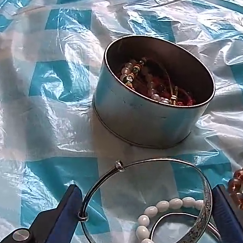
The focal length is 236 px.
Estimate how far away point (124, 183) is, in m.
0.16
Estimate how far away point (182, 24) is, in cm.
31.0
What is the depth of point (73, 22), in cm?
26.5
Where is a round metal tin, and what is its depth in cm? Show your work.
Location: (146, 120)
Edges: (98, 79), (207, 107)
Apparent size = sqrt((207 - 98)**2 + (107 - 79)**2) = 113 px
True size ~ 8.6 cm
Depth = focal length * true size / apparent size = 236 * 8.6 / 113 = 18.0 cm
